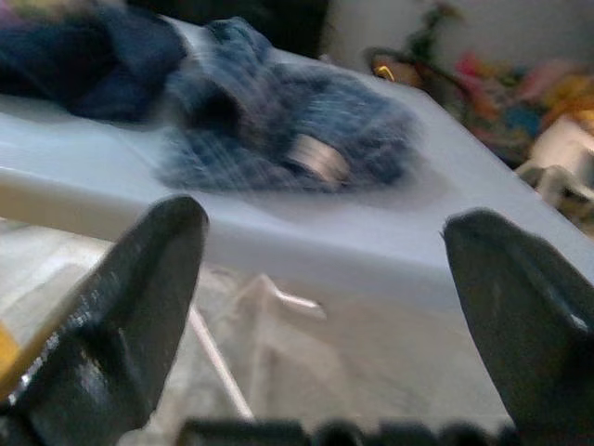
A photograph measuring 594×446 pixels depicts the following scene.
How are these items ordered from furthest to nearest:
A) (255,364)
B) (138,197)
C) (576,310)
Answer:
(255,364), (138,197), (576,310)

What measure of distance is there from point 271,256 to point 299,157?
3.84 inches

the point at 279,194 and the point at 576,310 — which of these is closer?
the point at 576,310

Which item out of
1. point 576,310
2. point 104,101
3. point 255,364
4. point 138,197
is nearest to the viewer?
point 576,310

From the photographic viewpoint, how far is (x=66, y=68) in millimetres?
347

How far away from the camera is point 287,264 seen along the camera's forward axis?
0.904 feet

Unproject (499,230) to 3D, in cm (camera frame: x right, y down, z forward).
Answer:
(4.4, 0.3, 8.2)

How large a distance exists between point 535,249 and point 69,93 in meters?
0.391

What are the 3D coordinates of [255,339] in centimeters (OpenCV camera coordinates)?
(-11.3, 34.7, 109.7)

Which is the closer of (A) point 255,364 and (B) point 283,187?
(B) point 283,187

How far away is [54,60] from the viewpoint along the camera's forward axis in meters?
0.341

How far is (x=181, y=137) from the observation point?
303mm

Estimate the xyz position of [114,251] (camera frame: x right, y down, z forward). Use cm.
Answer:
(-3.4, 0.6, 7.2)

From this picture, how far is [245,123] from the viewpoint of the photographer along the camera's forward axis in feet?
1.005

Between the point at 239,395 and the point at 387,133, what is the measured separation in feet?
2.587

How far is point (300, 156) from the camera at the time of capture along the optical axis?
32.5 centimetres

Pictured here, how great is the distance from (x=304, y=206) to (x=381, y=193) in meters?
0.097

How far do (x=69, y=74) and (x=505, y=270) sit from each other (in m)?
0.394

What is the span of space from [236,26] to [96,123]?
0.497 feet

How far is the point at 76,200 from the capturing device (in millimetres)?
260

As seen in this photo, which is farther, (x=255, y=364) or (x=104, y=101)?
(x=255, y=364)

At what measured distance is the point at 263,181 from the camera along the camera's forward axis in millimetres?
322

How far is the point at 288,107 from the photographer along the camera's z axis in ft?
1.114
